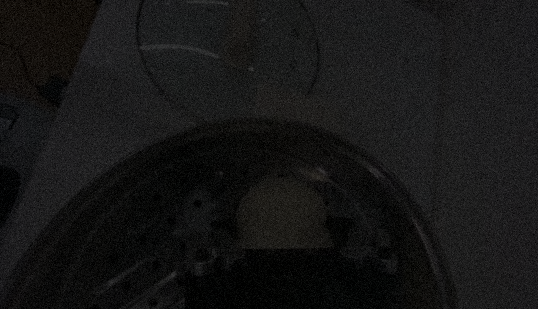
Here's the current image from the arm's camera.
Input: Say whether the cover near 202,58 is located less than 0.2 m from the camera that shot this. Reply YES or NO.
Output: NO
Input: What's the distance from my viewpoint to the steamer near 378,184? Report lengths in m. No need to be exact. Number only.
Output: 0.24
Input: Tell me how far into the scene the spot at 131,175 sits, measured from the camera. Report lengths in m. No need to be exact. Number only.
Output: 0.21
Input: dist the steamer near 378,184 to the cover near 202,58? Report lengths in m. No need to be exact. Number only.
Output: 0.32
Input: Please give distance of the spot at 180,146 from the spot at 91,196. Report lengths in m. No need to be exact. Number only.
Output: 0.07
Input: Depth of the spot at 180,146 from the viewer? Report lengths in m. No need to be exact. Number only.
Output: 0.22
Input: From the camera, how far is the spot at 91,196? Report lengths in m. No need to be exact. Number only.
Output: 0.19
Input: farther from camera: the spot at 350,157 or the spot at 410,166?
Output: spot at 410,166
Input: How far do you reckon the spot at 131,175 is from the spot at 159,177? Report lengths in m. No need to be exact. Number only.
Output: 0.03
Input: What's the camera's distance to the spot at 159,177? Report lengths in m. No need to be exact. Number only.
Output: 0.24
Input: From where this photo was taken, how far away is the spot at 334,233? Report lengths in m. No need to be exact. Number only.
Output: 0.21
